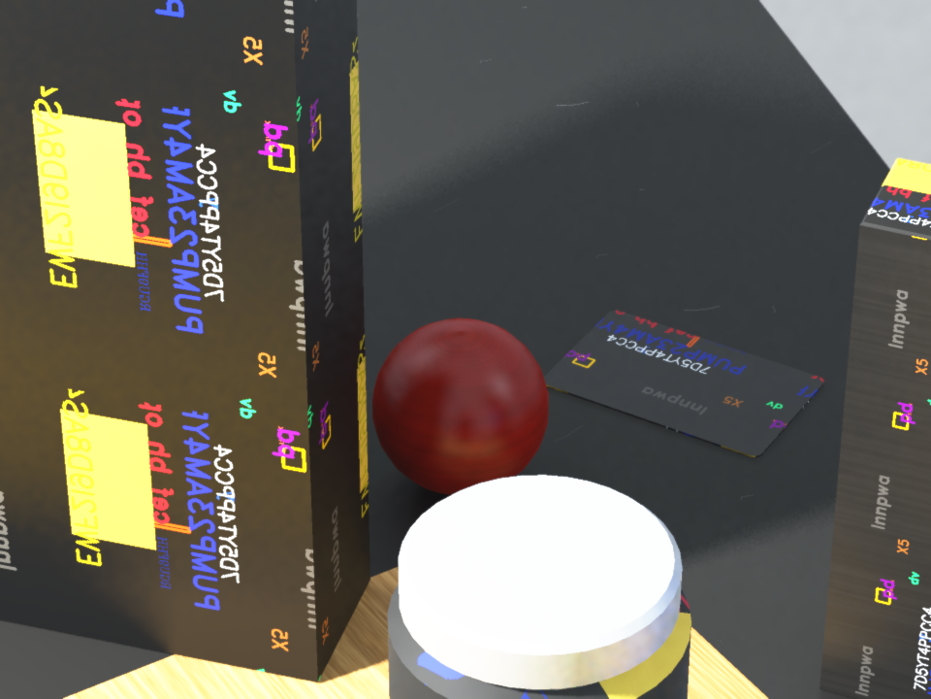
Estimate the real-world distance between the point at (754, 47) and the point at (70, 434). That's roughly 456 mm.
quick q: the jar at (538, 597) farther from cam than the card at (685, 382)? True or false? false
Let me know the depth of the point at (326, 25). Somewhere near 835 mm.
As seen in the photo, which lies farther from the camera: the point at (754, 47) or the point at (841, 339)? The point at (754, 47) is the farther one.
How far off is the point at (367, 230) from whoever took this picture? I'd say 1152 mm.
Estimate the camera's range to the ball at (460, 405). It's about 979 mm away.
Looking at this photo, is the point at (818, 135) farther from the camera than the point at (525, 596)? True or false? true
Tell me the distance from the camera to the point at (70, 434). The camera is 910 mm from the point at (70, 434).
